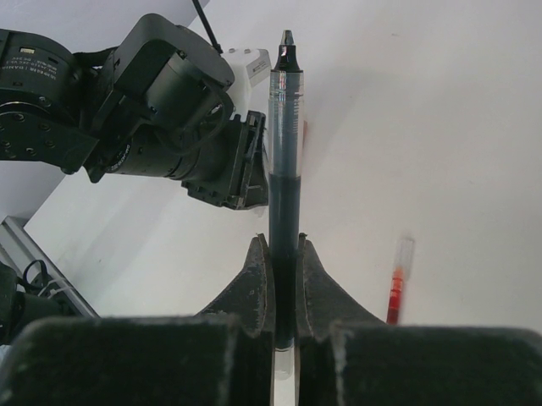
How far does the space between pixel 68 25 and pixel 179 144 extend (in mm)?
538

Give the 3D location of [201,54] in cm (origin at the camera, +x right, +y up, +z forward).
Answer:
(-4.8, 10.3, 25.4)

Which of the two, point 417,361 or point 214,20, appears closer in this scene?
point 417,361

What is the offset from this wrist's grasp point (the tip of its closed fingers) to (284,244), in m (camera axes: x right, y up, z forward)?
(-0.002, 0.004, -0.035)

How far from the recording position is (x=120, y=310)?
47.4cm

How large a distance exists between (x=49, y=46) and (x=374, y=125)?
328 millimetres

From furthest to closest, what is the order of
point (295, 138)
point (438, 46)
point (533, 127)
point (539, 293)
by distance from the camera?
point (438, 46) → point (533, 127) → point (539, 293) → point (295, 138)

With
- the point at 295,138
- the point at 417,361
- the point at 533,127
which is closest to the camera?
the point at 417,361

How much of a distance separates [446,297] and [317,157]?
0.218 metres

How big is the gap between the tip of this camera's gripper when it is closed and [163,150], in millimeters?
179

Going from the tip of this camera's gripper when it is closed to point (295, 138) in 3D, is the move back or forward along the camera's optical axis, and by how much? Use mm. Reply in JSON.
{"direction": "back", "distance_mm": 45}

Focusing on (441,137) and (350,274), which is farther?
(441,137)

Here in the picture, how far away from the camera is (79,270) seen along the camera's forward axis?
54.8 centimetres

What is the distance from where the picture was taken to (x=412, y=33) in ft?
1.568

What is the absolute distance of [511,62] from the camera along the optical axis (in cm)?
39.1

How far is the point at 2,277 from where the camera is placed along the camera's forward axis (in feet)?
1.413

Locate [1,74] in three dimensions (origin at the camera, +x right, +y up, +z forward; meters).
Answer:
(-0.157, 0.076, 0.220)

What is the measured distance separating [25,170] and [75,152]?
555 mm

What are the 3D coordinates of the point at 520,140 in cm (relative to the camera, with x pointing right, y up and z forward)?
(24.7, 6.2, 34.6)

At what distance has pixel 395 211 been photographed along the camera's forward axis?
1.217 feet

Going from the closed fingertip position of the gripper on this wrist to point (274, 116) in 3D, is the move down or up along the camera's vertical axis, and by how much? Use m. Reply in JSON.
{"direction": "up", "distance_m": 0.041}

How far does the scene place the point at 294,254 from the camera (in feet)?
0.386

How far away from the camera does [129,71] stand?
9.43 inches

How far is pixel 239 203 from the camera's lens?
36.1cm

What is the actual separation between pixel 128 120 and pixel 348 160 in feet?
0.827

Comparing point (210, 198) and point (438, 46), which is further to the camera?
point (438, 46)

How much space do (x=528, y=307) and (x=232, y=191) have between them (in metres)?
0.273
